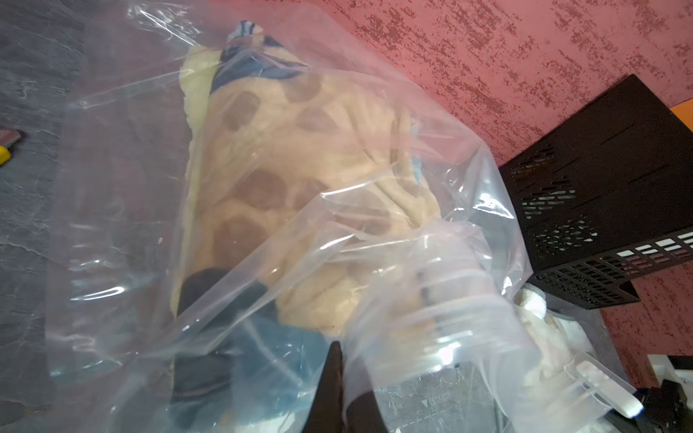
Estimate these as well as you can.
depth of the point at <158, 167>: 25 cm
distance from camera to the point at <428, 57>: 44 cm
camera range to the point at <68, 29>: 27 cm
